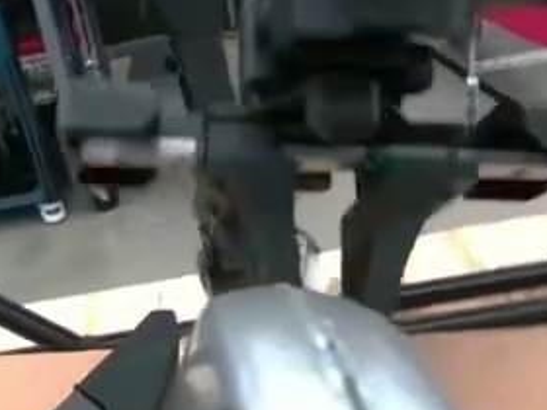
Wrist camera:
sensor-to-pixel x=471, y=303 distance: 0.686m
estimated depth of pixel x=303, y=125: 0.231m
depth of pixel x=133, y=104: 0.215m
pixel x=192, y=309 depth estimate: 0.714m
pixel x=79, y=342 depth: 0.590m
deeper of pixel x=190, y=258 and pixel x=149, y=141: Pixel x=190, y=258
